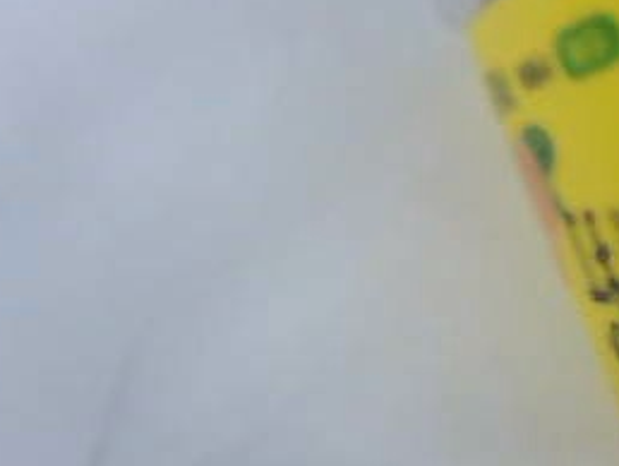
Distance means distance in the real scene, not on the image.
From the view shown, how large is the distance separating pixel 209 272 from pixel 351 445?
2.7 centimetres

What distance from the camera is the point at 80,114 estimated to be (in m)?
0.129

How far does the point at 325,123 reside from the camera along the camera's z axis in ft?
0.431

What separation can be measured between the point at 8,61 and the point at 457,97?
54 millimetres

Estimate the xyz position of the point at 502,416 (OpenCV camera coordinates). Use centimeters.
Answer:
(2.3, 2.2, 13.3)

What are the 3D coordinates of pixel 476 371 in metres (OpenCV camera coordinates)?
(0.020, 0.017, 0.133)

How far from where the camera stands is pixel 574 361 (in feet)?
0.439

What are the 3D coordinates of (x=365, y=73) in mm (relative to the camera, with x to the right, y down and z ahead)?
(7, -19, 132)

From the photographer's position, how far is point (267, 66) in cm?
13.1

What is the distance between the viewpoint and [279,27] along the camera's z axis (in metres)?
0.131

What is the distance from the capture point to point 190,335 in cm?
13.0

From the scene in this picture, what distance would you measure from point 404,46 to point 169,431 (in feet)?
0.178

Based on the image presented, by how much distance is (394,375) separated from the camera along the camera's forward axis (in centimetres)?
13.2

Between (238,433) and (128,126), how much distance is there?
0.039 m

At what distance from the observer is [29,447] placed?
0.129 m

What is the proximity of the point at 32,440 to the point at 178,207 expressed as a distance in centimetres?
3.3

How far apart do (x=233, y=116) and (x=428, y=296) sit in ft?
0.105

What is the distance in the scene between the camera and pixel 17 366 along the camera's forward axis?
0.129 metres
